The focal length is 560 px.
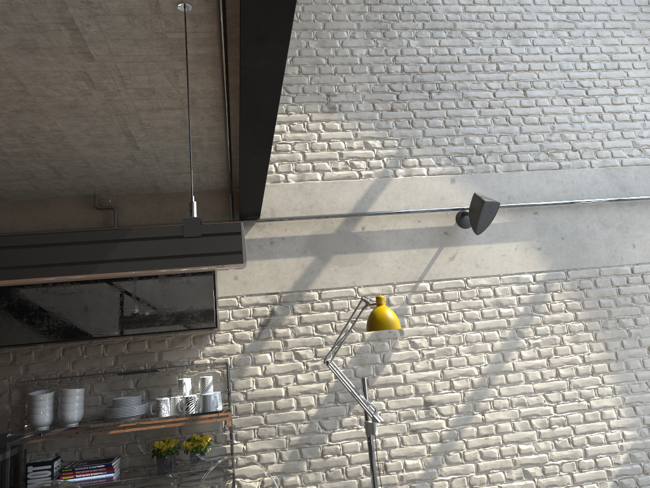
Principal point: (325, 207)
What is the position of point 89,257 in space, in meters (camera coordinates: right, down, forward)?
(-0.64, 0.13, 1.53)

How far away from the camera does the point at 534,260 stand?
422cm

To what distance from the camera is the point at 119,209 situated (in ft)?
12.6

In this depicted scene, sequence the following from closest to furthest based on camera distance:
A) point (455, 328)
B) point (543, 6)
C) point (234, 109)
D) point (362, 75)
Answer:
1. point (234, 109)
2. point (455, 328)
3. point (362, 75)
4. point (543, 6)

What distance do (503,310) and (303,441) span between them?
169 centimetres

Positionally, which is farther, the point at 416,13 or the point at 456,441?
the point at 416,13

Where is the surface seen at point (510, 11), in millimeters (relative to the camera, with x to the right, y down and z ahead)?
(1554, -1641, 4716)

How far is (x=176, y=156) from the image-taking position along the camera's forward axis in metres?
3.21

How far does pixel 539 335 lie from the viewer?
13.4ft

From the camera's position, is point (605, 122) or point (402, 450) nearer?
point (402, 450)

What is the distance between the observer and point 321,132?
4213 mm

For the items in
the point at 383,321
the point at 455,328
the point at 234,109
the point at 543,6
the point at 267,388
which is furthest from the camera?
the point at 543,6

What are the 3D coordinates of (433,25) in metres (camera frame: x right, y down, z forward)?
(0.89, -1.48, 4.57)

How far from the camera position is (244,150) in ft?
8.40

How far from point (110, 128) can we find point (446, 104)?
2651 millimetres

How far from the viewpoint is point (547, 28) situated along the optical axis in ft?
15.5

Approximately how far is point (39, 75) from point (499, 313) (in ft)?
10.9

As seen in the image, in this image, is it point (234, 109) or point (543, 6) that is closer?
point (234, 109)

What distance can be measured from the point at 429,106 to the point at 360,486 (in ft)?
9.09

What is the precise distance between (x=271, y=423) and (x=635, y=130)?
3.68 m

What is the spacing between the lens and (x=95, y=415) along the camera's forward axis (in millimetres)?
3516

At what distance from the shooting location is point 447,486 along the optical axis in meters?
3.75

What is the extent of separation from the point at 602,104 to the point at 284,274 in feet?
9.78
